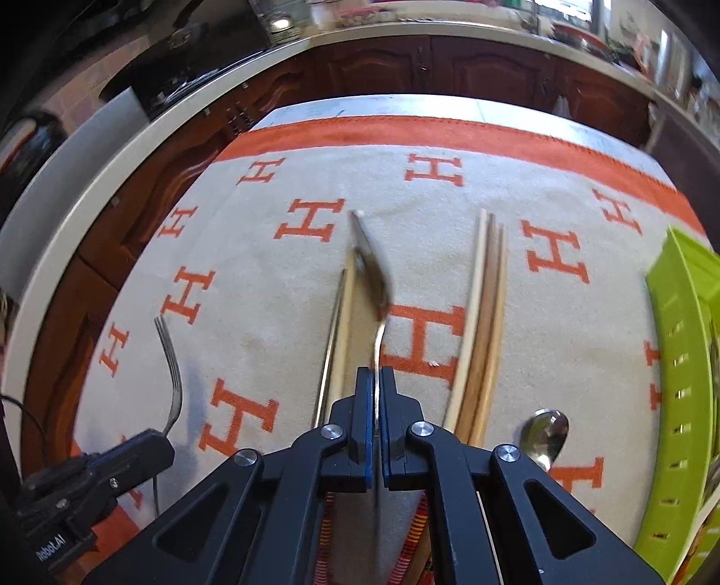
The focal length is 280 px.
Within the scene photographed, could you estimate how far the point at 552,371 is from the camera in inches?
4.63

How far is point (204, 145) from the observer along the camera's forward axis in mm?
369

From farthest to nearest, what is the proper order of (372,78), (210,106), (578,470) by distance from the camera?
1. (372,78)
2. (210,106)
3. (578,470)

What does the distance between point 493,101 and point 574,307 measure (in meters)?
0.80

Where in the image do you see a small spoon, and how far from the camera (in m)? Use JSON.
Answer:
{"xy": [545, 434], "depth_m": 0.096}

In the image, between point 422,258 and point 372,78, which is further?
point 372,78

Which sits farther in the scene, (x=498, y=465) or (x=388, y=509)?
(x=388, y=509)

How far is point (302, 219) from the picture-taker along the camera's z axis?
7.62 inches

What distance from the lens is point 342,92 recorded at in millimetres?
674

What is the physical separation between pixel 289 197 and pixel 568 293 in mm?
218

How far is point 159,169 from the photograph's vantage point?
0.29 metres

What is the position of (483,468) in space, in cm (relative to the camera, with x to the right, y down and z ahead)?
(3.3, 4.7, 6.7)

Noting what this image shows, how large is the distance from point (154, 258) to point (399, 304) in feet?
0.82

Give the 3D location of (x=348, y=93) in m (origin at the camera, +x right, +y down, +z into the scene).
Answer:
(-0.075, -0.685, 0.676)

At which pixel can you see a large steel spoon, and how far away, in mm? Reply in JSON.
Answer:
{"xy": [371, 266], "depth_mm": 157}

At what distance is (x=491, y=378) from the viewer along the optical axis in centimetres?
12.0

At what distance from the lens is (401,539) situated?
0.09m

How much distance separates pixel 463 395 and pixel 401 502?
0.06 m

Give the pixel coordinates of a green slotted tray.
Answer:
[680,360]

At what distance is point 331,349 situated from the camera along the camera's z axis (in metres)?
0.14
